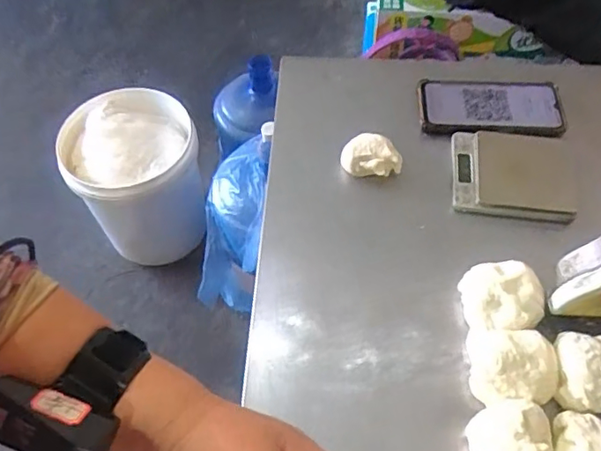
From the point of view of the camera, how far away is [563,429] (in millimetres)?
452

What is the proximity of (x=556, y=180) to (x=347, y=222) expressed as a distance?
0.759ft

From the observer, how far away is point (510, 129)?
652mm

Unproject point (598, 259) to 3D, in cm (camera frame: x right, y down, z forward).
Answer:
(24.9, 2.8, 46.9)

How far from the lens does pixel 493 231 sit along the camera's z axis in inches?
23.07

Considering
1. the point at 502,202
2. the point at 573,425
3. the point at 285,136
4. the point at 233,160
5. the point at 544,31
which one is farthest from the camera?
the point at 233,160

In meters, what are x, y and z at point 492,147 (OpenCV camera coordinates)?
(0.218, -0.089, 0.636)

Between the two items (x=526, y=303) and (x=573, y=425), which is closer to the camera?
(x=573, y=425)

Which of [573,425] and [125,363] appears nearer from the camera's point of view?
[125,363]

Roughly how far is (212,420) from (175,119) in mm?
1072

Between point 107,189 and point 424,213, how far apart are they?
793 mm

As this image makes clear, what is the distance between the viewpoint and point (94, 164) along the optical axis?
123.0 cm

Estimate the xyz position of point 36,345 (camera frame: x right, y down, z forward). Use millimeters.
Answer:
(-155, 71, 330)

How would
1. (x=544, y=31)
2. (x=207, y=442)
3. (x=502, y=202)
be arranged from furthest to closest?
(x=544, y=31)
(x=502, y=202)
(x=207, y=442)

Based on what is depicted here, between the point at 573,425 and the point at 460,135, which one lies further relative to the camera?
the point at 460,135

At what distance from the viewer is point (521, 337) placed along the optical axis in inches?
19.18

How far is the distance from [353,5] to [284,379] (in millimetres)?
1945

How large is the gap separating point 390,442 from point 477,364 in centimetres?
10.1

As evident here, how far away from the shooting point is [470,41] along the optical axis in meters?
1.020

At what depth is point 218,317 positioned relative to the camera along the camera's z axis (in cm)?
141.4

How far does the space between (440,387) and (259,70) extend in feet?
3.199

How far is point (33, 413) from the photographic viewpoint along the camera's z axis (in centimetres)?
29.5

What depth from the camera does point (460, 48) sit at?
3.367 ft
